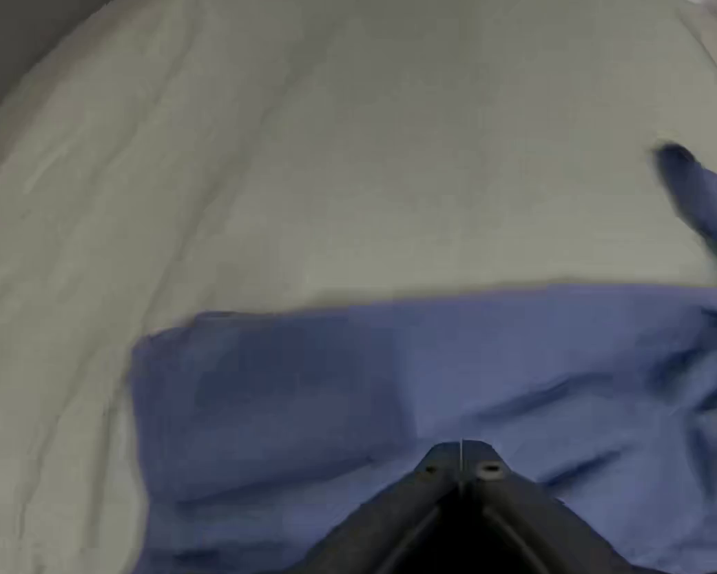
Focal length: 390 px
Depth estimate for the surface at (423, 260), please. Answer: 20.7 cm.
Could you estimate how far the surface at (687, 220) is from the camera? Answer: Somewhere near 21.1 cm.
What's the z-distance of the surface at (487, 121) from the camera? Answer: About 26.3 cm from the camera.
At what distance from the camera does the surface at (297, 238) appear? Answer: Estimated at 22.0 cm.
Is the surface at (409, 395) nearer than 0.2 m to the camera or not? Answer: Yes.
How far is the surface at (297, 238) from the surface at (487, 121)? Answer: I get 16.5 cm.
